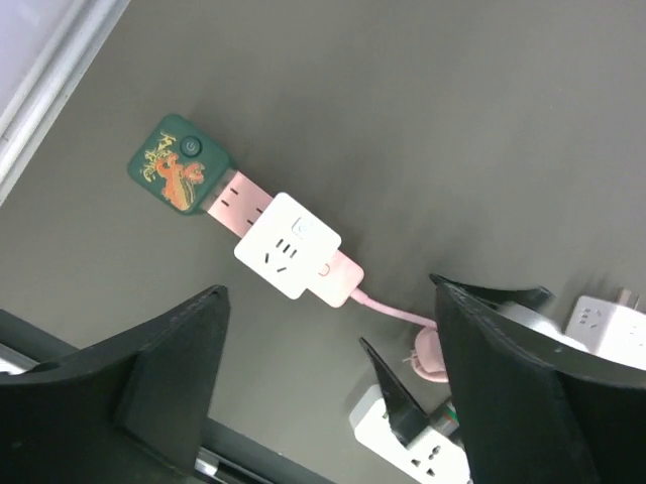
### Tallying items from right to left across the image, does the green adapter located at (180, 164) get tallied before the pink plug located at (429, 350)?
no

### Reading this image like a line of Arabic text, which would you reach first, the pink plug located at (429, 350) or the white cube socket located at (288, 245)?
the pink plug

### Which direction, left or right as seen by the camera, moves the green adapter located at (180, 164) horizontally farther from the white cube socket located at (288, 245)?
left

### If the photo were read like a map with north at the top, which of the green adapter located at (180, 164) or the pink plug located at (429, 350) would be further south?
the pink plug

